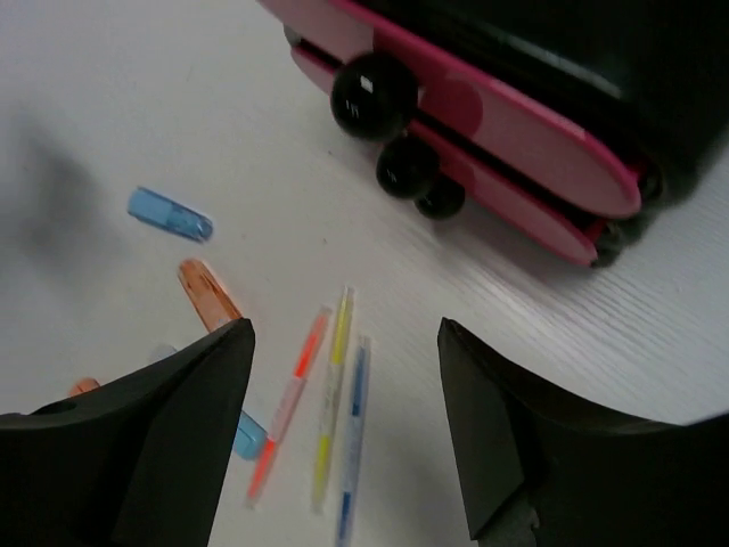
Input: how much to nudge the hand left or right for the black knob at (373,99)
Use cm. Return JSON. Count right as positive.
Output: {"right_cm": 0.9}
Input: What's the along-axis gap between the gripper tips and the black knob at (373,99) (cm)? Return JSON.
Output: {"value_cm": 5.9}
